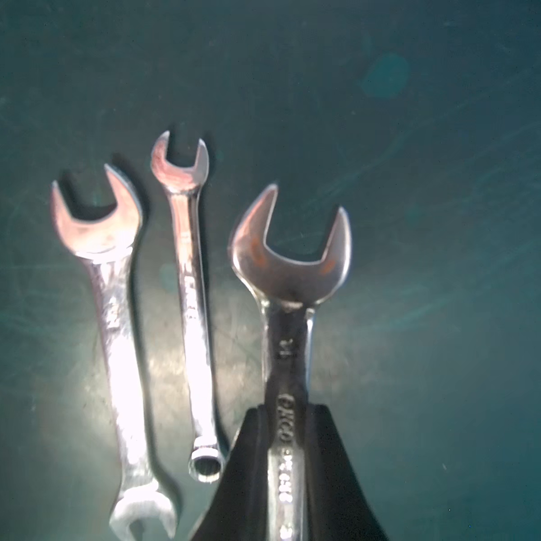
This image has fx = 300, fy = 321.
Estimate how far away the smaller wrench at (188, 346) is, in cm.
13.4
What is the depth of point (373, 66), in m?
0.120
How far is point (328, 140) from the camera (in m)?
0.125
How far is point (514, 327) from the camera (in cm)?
14.7
